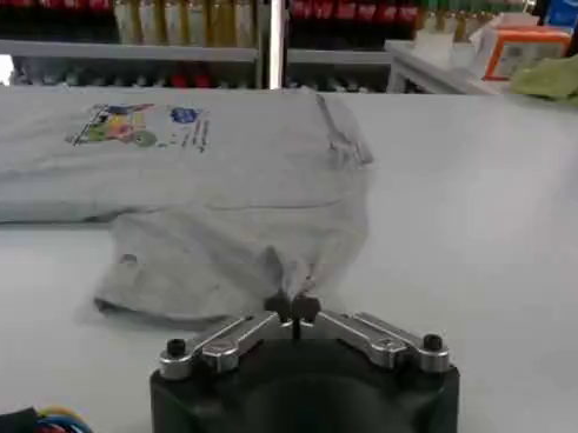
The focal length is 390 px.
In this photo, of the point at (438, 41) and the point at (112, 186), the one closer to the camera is the point at (112, 186).
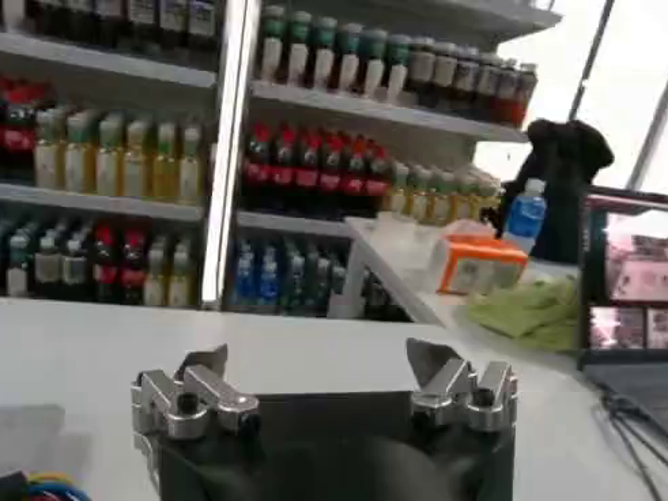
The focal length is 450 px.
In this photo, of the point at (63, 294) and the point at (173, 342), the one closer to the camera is the point at (173, 342).
